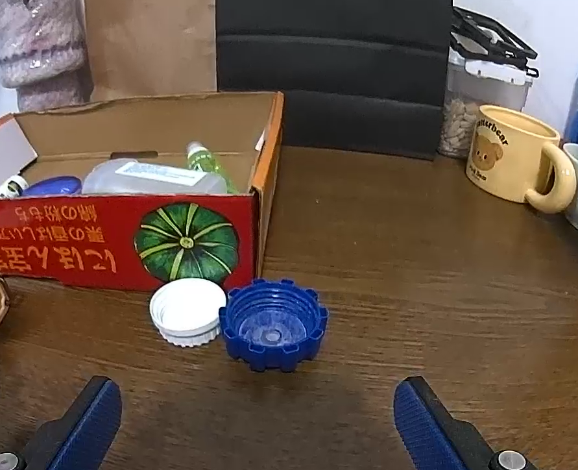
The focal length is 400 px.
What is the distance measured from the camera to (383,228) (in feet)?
0.993

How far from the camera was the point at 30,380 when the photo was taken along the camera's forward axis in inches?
6.57

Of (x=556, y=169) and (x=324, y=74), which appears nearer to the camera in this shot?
(x=556, y=169)

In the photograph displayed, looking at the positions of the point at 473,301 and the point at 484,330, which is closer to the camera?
the point at 484,330

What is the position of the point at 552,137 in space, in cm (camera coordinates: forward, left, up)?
(31.9, -25.7, 10.0)

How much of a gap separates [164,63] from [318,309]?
39.2cm

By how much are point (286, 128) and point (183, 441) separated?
13.98 inches

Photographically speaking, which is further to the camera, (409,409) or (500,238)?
(500,238)

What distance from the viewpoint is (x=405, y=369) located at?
18.9cm

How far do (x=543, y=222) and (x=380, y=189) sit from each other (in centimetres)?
16.7

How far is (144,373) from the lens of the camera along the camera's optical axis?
0.179 m

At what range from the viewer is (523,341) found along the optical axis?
8.03 inches

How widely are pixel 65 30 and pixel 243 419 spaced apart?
0.522 metres

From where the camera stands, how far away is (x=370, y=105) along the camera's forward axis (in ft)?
1.351

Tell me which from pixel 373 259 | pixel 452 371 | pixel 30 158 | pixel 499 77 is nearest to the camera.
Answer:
pixel 452 371

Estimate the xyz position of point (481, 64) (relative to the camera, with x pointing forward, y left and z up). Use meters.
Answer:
(0.366, -0.209, 0.186)

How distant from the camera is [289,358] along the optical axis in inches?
6.95

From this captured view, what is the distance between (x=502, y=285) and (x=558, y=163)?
151mm

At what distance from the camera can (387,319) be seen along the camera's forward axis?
21.9 centimetres

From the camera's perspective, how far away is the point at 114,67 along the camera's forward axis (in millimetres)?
467

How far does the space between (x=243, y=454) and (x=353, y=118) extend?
14.23 inches

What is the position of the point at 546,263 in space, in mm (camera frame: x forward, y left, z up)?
(273, -208, -18)

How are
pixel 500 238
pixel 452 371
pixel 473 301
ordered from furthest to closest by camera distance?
pixel 500 238 > pixel 473 301 > pixel 452 371
